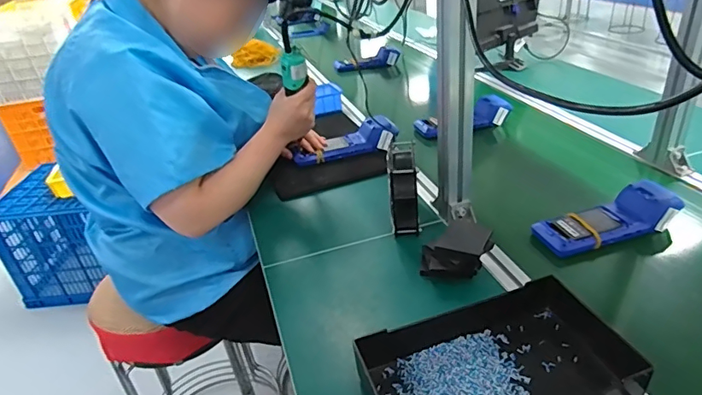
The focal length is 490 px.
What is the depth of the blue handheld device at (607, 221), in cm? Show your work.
Edges: (535, 238), (681, 198)
Real size ≈ 23.4 cm
Size in pixels = sqrt((681 - 535)^2 + (238 - 198)^2) = 151 px
Depth = focal length * real size / size in pixels = 490 * 23.4 / 151 = 75.9 cm
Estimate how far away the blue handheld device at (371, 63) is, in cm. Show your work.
Edges: (337, 71), (400, 52)
Real size ≈ 22.9 cm
Size in pixels = sqrt((400 - 337)^2 + (71 - 52)^2) = 66 px
Depth = focal length * real size / size in pixels = 490 * 22.9 / 66 = 170.0 cm
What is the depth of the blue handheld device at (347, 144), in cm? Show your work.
Edges: (293, 154), (397, 134)
Real size ≈ 22.2 cm
Size in pixels = sqrt((397 - 293)^2 + (154 - 134)^2) = 106 px
Depth = focal length * real size / size in pixels = 490 * 22.2 / 106 = 102.6 cm
